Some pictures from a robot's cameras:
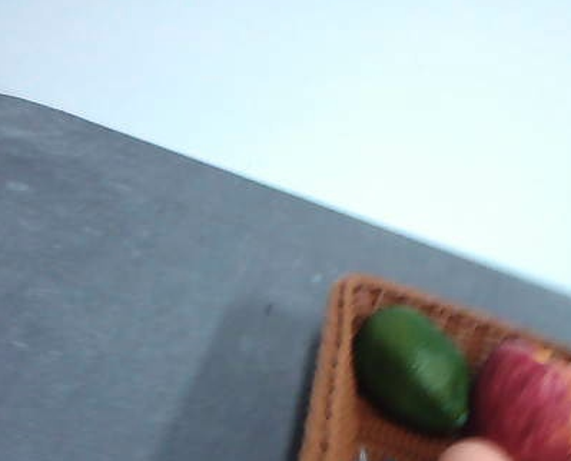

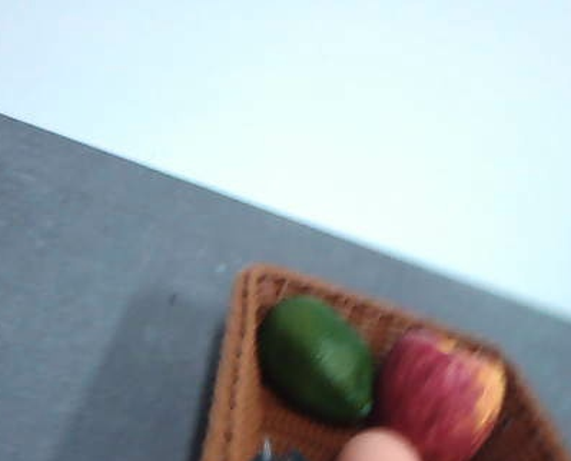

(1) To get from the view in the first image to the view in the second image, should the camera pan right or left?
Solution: right
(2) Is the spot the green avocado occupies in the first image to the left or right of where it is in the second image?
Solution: right
